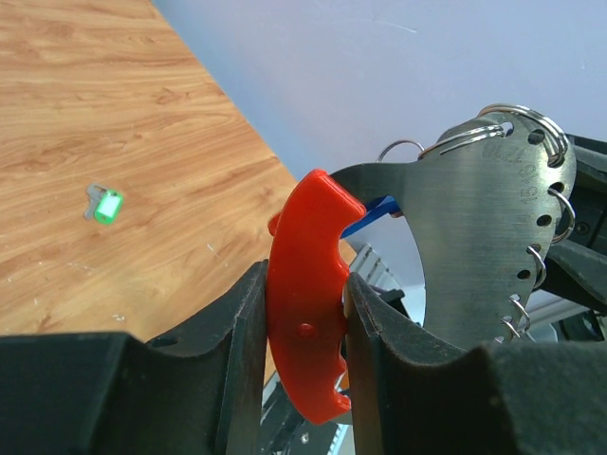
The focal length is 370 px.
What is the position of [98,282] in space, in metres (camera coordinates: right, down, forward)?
(-0.221, 0.054, 0.384)

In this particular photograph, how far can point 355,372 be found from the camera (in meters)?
0.115

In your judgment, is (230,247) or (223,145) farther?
(223,145)

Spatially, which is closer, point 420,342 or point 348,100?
point 420,342

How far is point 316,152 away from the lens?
773mm

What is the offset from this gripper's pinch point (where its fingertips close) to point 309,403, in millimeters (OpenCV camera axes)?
(1, 52, 2)

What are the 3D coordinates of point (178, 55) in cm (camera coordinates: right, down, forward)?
(-25.0, -33.6, 70.4)

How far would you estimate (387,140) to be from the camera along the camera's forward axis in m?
0.709

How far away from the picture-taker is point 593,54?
0.541 metres

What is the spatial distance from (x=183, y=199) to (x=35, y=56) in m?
0.261

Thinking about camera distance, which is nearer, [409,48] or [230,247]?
[230,247]

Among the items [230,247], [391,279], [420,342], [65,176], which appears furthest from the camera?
[391,279]

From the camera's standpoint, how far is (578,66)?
0.553 metres

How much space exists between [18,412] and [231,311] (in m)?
0.065

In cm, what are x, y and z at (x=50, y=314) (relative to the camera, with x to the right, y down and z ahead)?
(-24.0, 7.8, 34.0)

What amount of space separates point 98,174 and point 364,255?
52.0 cm

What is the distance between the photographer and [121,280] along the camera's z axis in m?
0.403

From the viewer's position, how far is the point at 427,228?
115mm

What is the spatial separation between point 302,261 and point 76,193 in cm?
40.5

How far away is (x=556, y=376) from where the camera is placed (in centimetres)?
3.2

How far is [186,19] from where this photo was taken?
0.776 m

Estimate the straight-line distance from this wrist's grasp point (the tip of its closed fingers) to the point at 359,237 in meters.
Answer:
0.680

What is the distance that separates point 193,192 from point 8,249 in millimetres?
242

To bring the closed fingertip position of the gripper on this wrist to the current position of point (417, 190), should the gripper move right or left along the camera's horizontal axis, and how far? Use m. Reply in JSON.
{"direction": "right", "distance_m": 0.032}

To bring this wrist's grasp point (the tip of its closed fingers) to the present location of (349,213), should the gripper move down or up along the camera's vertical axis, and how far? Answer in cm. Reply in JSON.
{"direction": "up", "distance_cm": 2.3}

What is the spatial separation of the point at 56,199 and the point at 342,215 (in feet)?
1.350

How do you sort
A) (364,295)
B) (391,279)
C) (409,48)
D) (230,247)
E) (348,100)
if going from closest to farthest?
(364,295) → (230,247) → (409,48) → (348,100) → (391,279)
